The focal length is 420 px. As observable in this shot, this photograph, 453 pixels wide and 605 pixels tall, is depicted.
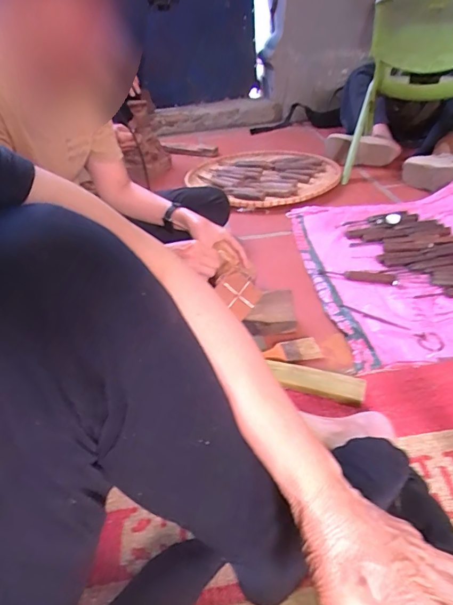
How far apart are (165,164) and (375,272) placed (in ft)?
2.848

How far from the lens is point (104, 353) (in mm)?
201

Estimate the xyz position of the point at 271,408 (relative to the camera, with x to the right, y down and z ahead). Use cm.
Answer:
(3.3, 7.9, 31.0)

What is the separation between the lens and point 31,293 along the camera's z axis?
0.189m

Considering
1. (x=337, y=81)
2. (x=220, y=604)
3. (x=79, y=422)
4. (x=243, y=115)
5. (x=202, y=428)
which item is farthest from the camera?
(x=243, y=115)

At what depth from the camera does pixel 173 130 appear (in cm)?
177.7

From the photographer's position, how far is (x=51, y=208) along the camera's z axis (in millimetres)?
221

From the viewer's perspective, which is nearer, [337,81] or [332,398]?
[332,398]

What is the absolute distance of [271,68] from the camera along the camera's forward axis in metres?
1.581

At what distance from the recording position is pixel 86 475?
0.243 metres

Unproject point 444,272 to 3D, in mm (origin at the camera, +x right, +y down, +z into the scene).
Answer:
(452, -61, 864)

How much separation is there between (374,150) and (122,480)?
1.400 m

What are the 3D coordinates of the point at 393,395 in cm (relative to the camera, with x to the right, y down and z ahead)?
(25.2, 14.1, 63.0)

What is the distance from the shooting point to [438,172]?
1.142 metres

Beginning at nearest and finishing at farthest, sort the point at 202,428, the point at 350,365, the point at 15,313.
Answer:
the point at 15,313
the point at 202,428
the point at 350,365

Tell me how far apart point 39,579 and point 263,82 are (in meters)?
1.794

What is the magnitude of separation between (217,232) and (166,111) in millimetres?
1170

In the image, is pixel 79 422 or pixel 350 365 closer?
pixel 79 422

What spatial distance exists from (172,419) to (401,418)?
458mm

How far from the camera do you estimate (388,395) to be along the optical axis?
24.83 inches

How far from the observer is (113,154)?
0.852m

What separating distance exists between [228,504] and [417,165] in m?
1.149
